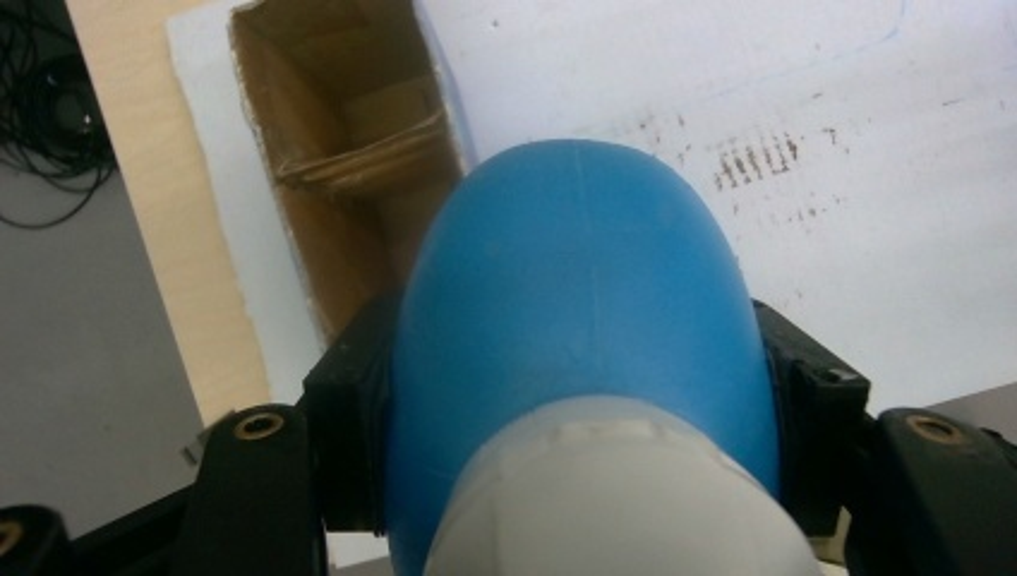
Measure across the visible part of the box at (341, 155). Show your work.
Real size ≈ 10.1 cm
Opposite edges: (272, 179), (445, 121)
Apparent size = sqrt((445 - 272)^2 + (179 - 121)^2) = 182 px
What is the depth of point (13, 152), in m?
1.151
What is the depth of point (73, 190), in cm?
115.2
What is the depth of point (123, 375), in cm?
115.7
